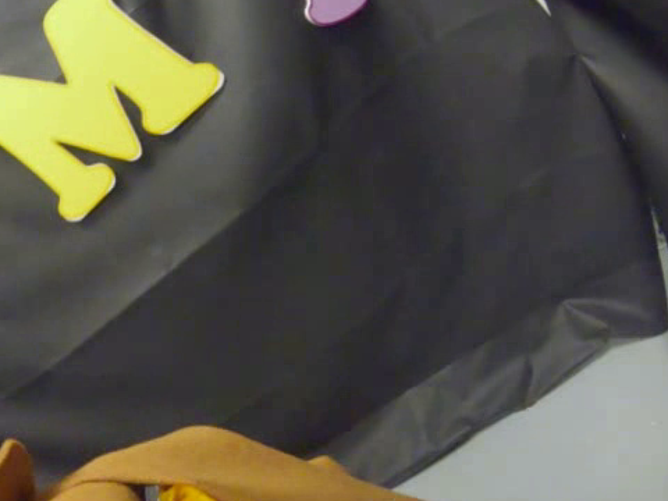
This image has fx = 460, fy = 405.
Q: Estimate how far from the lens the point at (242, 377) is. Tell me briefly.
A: Estimated at 77.1 cm.
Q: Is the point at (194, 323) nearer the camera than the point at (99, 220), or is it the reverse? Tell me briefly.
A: The nearer one is the point at (99, 220).
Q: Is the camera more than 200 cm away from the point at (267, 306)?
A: No
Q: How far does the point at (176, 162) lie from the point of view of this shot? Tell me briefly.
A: Looks like 61.5 cm.
